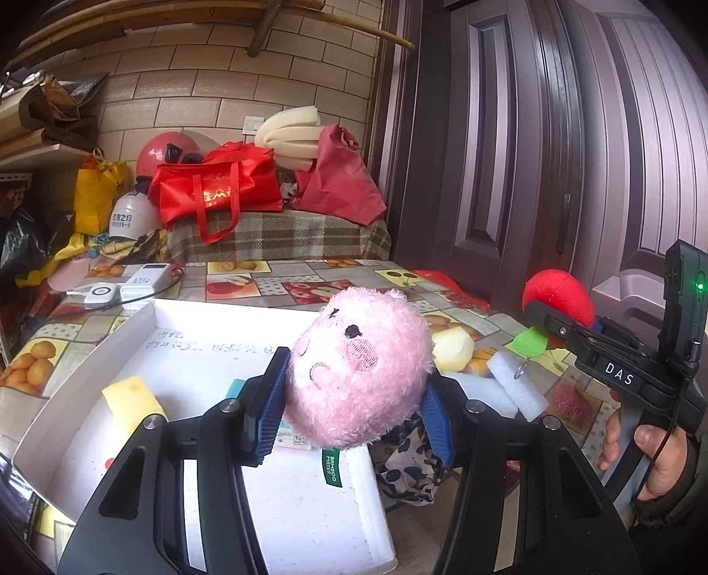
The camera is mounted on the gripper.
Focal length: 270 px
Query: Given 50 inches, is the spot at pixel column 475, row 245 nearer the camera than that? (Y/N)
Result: Y.
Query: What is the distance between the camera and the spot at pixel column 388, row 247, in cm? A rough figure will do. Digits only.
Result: 95
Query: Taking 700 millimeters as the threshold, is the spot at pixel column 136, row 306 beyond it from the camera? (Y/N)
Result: N.
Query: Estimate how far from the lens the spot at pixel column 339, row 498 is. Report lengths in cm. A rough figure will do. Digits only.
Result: 14
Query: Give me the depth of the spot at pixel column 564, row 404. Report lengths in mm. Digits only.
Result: 243
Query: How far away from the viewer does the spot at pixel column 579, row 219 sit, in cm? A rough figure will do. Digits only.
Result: 44
